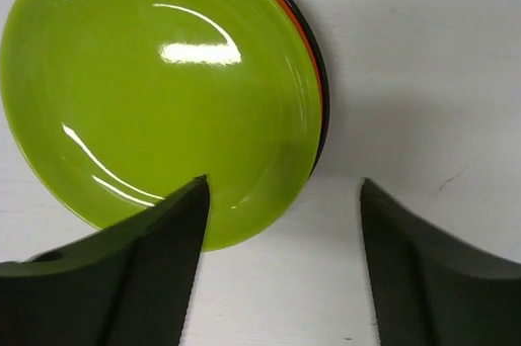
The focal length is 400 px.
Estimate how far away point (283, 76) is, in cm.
18.0
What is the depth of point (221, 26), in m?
0.178
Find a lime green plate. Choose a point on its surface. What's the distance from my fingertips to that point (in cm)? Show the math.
Where the fingertips would meet: at (283, 186), depth ≈ 14.9 cm
Lime green plate: at (156, 70), depth ≈ 19.4 cm
Ahead = object depth − fingertip depth = 19.4 − 14.9 = 4.5 cm
Right of the fingertips ≈ -6.4 cm
Down from the fingertips ≈ -5.2 cm
Total distance = √(ahead² + right² + down²) = √(4.5² + (-6.4)² + (-5.2)²) = 9.4 cm
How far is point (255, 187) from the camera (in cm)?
20.6
